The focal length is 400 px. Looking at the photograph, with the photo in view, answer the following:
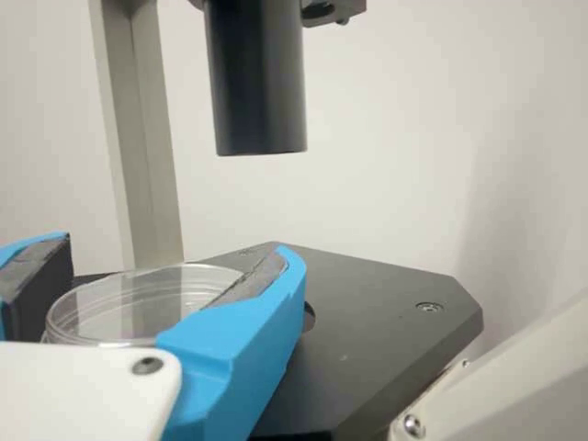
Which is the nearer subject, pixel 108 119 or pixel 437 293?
pixel 437 293

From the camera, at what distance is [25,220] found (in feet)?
2.824

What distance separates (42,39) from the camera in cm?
74.6

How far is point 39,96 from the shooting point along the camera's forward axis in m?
0.782

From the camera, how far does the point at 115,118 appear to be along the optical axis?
270 mm

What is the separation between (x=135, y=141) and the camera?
0.912 ft

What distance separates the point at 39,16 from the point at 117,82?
0.645m

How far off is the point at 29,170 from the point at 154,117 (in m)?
0.702

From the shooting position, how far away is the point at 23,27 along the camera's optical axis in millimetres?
742

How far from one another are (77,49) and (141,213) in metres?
0.618

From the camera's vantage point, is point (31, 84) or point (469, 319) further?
point (31, 84)

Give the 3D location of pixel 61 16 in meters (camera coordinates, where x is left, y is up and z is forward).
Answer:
(0.421, 0.365, 0.729)

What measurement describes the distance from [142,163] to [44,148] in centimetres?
66.7

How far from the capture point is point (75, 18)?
0.725 meters

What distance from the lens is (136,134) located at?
0.278 metres

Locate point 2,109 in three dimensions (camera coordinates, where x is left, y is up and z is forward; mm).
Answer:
(573, 216, 794)

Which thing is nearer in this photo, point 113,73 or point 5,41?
point 113,73
